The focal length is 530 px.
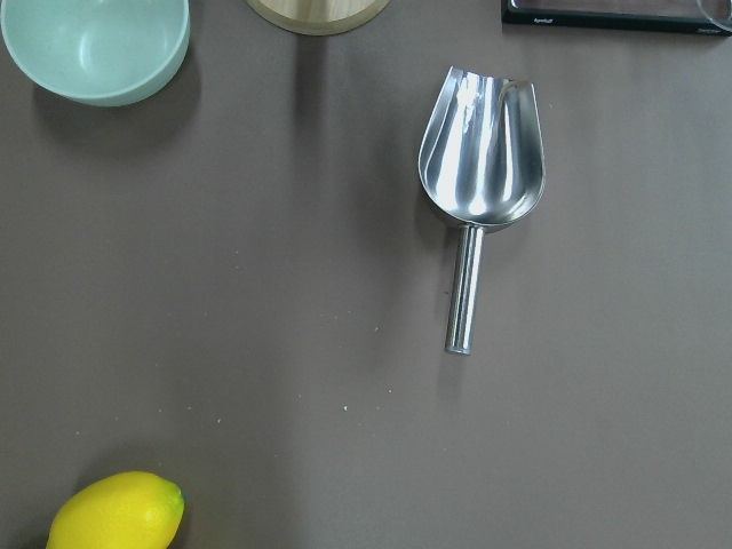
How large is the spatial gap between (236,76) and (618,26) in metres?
0.332

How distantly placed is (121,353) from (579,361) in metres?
0.361

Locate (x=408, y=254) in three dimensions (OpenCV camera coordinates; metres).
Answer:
(0.034, -0.015, 0.430)

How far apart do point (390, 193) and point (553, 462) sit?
249mm

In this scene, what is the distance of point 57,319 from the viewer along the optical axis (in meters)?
0.411

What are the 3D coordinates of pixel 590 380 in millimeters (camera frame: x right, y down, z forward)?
(179, 86, 424)

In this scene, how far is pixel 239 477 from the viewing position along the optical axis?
403 mm

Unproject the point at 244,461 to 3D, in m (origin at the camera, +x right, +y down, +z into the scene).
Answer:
(-0.094, 0.144, 0.404)

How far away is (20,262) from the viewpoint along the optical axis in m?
0.415

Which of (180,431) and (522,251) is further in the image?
(522,251)

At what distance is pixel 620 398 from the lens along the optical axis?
42.3 centimetres

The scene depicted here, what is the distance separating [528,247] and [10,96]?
1.452ft

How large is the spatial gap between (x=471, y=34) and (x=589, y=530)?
41.6cm

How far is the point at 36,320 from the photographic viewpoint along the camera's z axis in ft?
1.345

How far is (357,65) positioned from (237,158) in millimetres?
129

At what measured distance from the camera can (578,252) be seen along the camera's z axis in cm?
43.6

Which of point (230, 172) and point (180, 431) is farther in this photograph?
point (230, 172)

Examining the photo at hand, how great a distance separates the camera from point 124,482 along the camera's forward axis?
0.361m

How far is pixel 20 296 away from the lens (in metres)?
0.412

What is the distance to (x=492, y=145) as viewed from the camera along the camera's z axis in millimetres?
423
